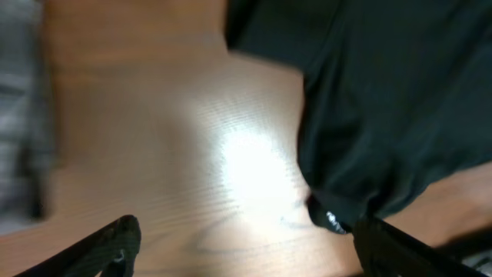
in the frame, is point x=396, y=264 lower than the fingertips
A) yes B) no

A) yes

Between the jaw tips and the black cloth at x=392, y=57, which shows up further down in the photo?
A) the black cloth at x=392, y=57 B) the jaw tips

B) the jaw tips

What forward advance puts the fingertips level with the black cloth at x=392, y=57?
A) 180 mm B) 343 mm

A) 180 mm

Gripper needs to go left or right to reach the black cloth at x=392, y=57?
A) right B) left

A) right

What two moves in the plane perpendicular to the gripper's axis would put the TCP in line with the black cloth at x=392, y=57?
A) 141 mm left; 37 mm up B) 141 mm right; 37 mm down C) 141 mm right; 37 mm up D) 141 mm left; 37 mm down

C) 141 mm right; 37 mm up

